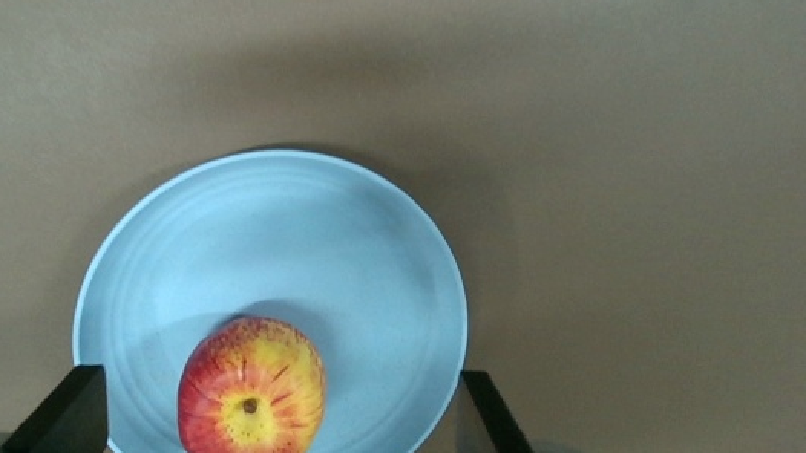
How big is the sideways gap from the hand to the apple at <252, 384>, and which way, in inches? Left: 0.8 inches
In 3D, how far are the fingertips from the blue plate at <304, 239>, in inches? 6.0 inches
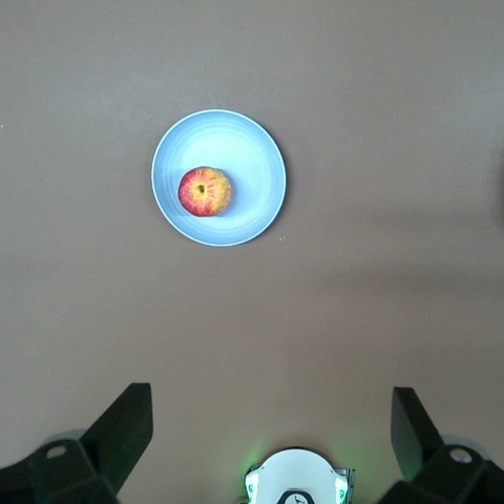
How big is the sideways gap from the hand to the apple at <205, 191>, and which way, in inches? Left: 4.7 inches
